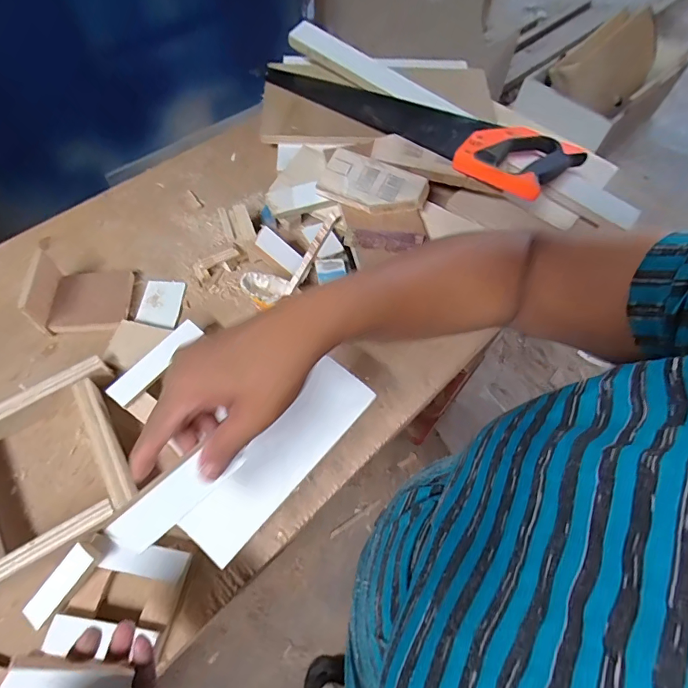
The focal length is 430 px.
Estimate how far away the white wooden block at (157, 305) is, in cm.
54.1
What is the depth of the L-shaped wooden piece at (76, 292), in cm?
50.9
